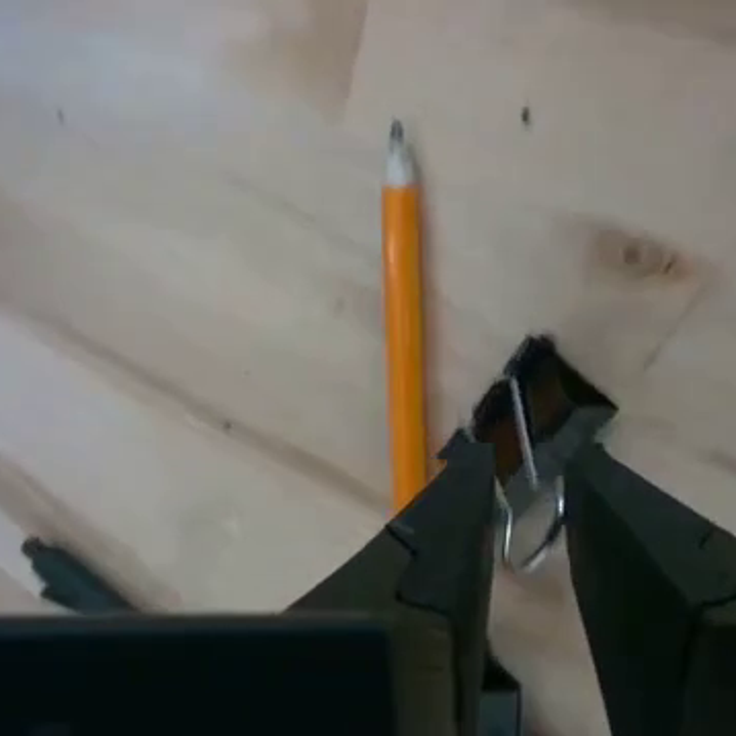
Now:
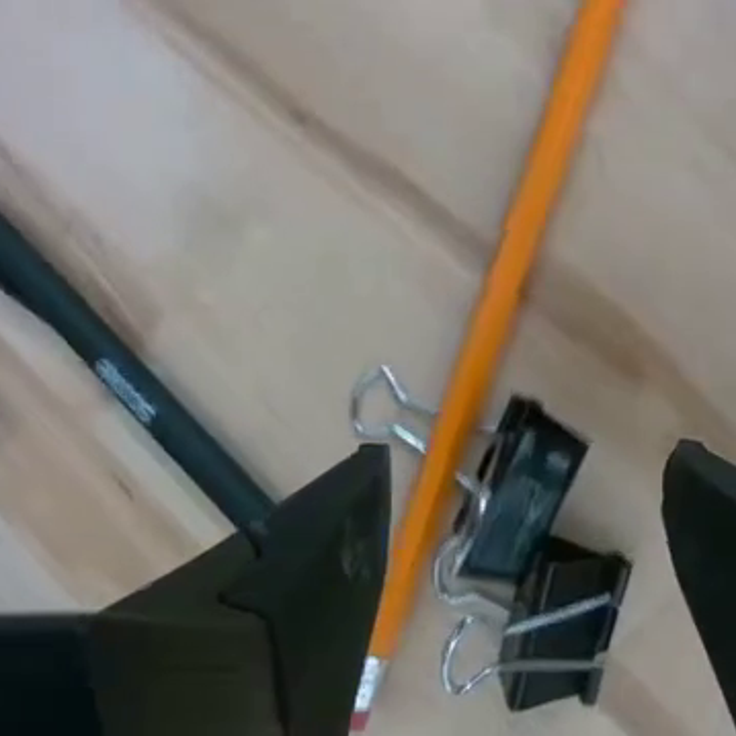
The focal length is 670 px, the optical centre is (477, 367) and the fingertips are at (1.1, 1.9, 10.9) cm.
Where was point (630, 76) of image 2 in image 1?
[450, 333]
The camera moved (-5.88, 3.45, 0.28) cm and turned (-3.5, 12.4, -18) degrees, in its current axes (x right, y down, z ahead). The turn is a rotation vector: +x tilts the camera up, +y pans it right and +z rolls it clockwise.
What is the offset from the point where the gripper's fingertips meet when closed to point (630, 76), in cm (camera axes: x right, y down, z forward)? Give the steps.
Same point in image 1: (450, 333)
Lens distortion: small
With the camera's turn undone = (450, 333) rotated by (3.5, -12.4, 18) degrees = (322, 260)
Shift in x = 322 - 630 = -308 px
Pixels from centre = 322 - 477 = -155 px
Depth = (focal length · move right - pixels from centre · move ahead) / shift = (670 · (-5.88) - (-155) · 0.28) / (-308) = (-3939.6 - (-43.4)) / (-308) = -3896.2 / (-308) = 12.6 cm
Right of the camera = (x - centre x) · depth / focal length = (630 - 477) · 12.6 / 670 = 2.9 cm
Down from the camera = (y - centre y) · depth / focal length = (76 - 367) · 12.6 / 670 = -5.5 cm
From the fingertips = (right, down, depth) - fingertips = (2.9, -5.5, 12.6) - (1.1, 1.9, 10.9) = (1.8, -7.4, 1.7) cm
If I closed now, would that point be between the fingertips? no
